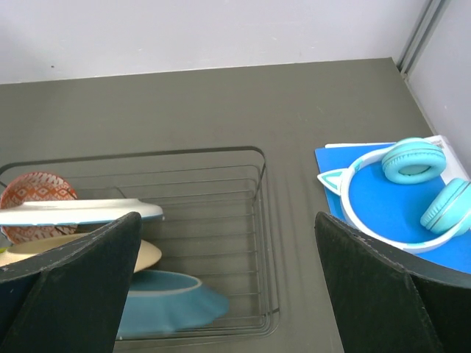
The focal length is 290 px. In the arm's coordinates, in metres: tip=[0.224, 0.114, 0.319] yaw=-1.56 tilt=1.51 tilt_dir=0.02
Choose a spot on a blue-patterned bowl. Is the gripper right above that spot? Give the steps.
Blue-patterned bowl: at (165, 301)
Spot straight below the gripper: (250, 324)
Offset right in the picture ≈ -0.071 m
Offset up in the picture ≈ -0.007 m, after correcting for the viewing angle (in raw pixels, the point is above the landing spot)
Picture right, in the arm's axes = (cos(yaw), sin(yaw)) = (cos(-1.56), sin(-1.56)) = (0.011, -1.000)
Picture up, in the arm's axes = (-sin(yaw), cos(yaw)) = (1.000, 0.011)
Move = offset right × picture right + offset up × picture up = -0.071 × (0.011, -1.000) + (-0.007) × (1.000, 0.011) = (-0.008, 0.071) m
New position = tip + move = (0.224, 0.114) + (-0.008, 0.071) = (0.216, 0.185) m
Distance to move = √((-0.008)² + 0.071²) = 0.071 m
Lined up (within 0.02 m)? 0.071 ≥ 0.02, so no
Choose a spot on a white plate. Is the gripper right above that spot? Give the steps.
White plate: at (74, 211)
Spot straight below the gripper: (250, 324)
Offset right in the picture ≈ -0.170 m
Offset up in the picture ≈ 0.076 m
Picture right, in the arm's axes = (cos(yaw), sin(yaw)) = (cos(-1.56), sin(-1.56)) = (0.011, -1.000)
Picture up, in the arm's axes = (-sin(yaw), cos(yaw)) = (1.000, 0.011)
Move = offset right × picture right + offset up × picture up = -0.170 × (0.011, -1.000) + 0.076 × (1.000, 0.011) = (0.074, 0.171) m
New position = tip + move = (0.224, 0.114) + (0.074, 0.171) = (0.298, 0.285) m
Distance to move = √(0.074² + 0.171²) = 0.186 m
Lined up (within 0.02 m)? 0.186 ≥ 0.02, so no
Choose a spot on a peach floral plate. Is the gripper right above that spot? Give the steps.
Peach floral plate: at (37, 185)
Spot straight below the gripper: (250, 324)
Offset right in the picture ≈ -0.310 m
Offset up in the picture ≈ 0.174 m
Picture right, in the arm's axes = (cos(yaw), sin(yaw)) = (cos(-1.56), sin(-1.56)) = (0.011, -1.000)
Picture up, in the arm's axes = (-sin(yaw), cos(yaw)) = (1.000, 0.011)
Move = offset right × picture right + offset up × picture up = -0.310 × (0.011, -1.000) + 0.174 × (1.000, 0.011) = (0.171, 0.312) m
New position = tip + move = (0.224, 0.114) + (0.171, 0.312) = (0.395, 0.426) m
Distance to move = √(0.171² + 0.312²) = 0.356 m
Lined up (within 0.02 m)? 0.356 ≥ 0.02, so no
